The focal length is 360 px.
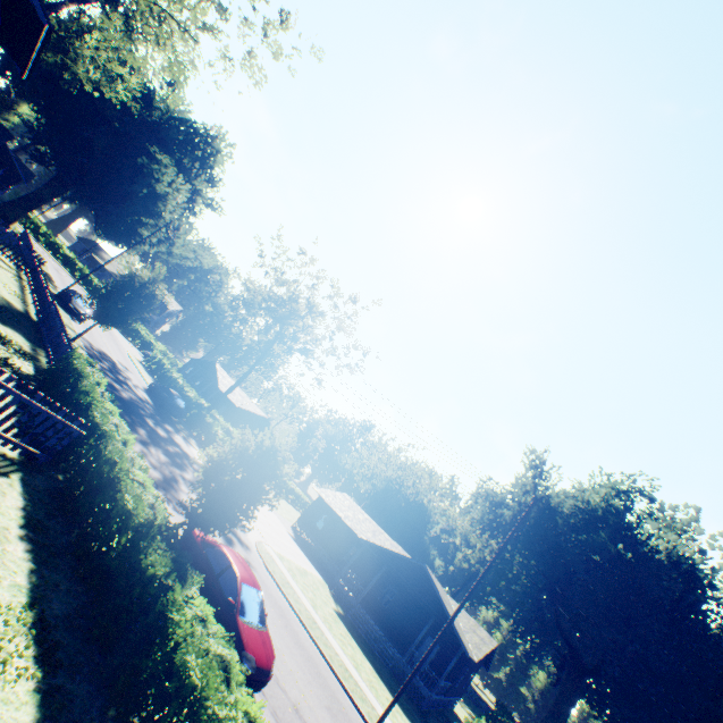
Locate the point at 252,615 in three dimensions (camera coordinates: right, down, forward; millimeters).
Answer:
(-3158, 7347, 10481)

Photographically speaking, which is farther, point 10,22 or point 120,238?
point 120,238

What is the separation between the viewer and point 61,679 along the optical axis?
19.5 ft

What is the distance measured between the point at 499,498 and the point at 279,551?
1614 inches

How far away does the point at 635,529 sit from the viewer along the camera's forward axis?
42507 millimetres

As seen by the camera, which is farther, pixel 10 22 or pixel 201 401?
pixel 201 401

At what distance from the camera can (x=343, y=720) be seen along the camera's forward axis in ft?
43.2

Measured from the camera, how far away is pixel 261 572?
18811mm

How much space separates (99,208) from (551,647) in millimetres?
85061

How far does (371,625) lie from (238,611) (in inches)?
862

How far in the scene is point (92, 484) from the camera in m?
9.55

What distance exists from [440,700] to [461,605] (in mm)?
18023

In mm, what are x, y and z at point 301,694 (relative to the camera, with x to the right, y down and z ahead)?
(-2024, 11127, 12129)

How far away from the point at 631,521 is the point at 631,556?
4.43m

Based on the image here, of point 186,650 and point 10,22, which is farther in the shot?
point 10,22

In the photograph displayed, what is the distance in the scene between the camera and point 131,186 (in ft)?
132

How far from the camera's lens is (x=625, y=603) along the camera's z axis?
39122 mm

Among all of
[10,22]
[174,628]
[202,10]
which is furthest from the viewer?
[202,10]

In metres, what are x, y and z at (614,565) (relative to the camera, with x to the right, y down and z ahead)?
(27.29, 22.07, 39.16)

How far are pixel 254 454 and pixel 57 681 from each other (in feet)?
22.1

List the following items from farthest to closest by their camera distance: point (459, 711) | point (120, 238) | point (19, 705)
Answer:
point (120, 238) → point (459, 711) → point (19, 705)

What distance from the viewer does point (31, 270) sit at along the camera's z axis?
28.1m

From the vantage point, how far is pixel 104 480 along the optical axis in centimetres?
968
